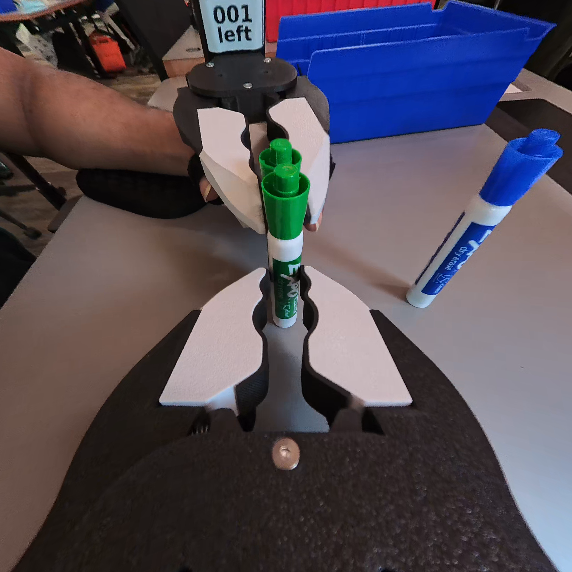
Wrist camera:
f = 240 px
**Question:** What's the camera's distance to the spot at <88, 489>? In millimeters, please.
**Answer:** ~48 mm

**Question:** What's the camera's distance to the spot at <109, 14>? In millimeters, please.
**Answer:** ~3100 mm

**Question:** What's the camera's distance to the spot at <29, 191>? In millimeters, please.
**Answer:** ~1693 mm

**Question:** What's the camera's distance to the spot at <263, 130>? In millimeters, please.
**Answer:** ~165 mm

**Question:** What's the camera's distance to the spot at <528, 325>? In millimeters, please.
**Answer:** ~177 mm

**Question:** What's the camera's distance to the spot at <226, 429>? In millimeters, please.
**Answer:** ~57 mm

